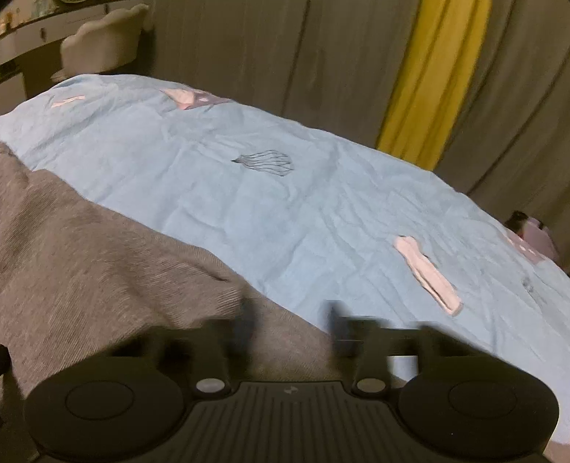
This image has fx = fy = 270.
[INFO] nearer of the spot at pixel (309, 320) and the blue sheet located at (288, 198): The spot at pixel (309, 320).
[INFO] farther from lens, the spot at pixel (320, 126) or the yellow panel: The spot at pixel (320, 126).
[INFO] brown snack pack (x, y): No brown snack pack in view.
